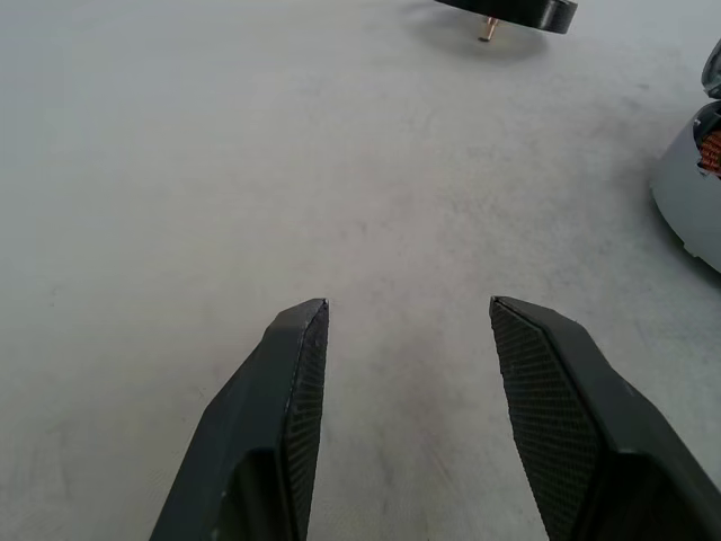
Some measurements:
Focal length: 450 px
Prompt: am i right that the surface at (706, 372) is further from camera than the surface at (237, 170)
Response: no

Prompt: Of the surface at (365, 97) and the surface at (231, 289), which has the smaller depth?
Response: the surface at (231, 289)

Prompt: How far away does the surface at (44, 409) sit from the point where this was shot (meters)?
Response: roughly 0.100 m

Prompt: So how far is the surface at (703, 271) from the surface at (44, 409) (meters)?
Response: roughly 0.188 m

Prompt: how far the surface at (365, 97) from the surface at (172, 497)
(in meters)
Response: roughly 0.170 m

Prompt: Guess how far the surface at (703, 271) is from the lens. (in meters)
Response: roughly 0.139 m

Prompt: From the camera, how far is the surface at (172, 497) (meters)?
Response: roughly 0.056 m

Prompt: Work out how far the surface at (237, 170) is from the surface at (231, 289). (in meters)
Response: roughly 0.051 m

